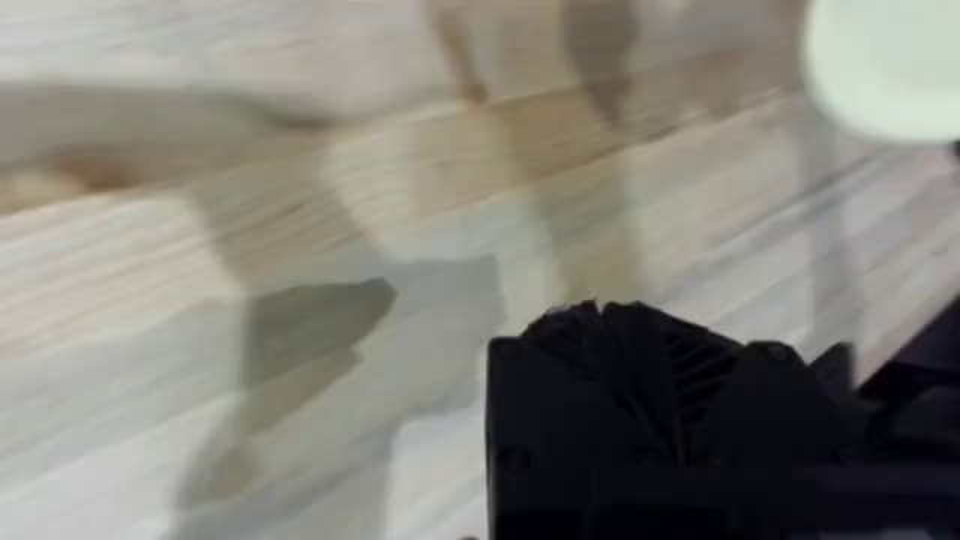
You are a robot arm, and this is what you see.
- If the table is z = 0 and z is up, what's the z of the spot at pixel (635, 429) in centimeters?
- 17 cm
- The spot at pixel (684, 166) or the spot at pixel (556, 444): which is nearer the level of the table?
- the spot at pixel (684, 166)
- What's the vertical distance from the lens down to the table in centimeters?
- 24 cm
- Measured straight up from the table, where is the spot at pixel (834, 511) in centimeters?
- 21 cm
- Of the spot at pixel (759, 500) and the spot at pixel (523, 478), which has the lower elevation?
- the spot at pixel (523, 478)
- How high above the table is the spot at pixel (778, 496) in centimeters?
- 20 cm
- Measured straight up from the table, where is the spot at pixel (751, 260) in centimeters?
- 0 cm
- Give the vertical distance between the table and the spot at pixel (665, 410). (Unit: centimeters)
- 17 cm
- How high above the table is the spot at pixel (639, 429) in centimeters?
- 17 cm
